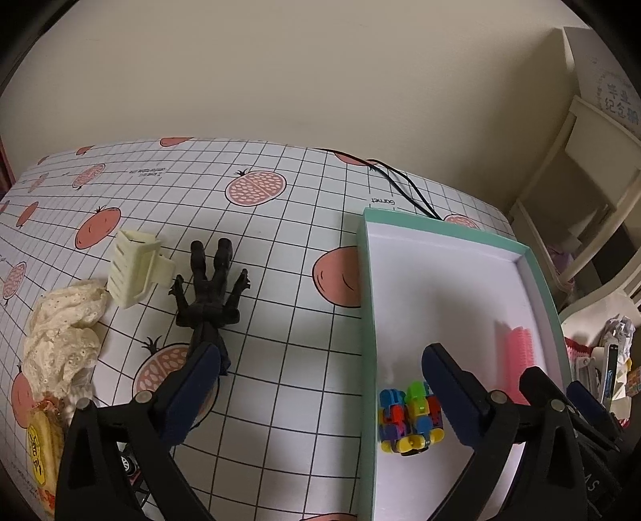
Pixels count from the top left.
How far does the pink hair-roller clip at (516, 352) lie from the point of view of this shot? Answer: 15.7 cm.
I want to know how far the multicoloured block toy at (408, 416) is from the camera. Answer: 11.5 cm.
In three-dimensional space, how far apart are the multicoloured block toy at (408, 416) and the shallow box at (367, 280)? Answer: 9.7 cm.
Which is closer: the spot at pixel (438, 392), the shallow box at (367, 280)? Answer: The spot at pixel (438, 392).
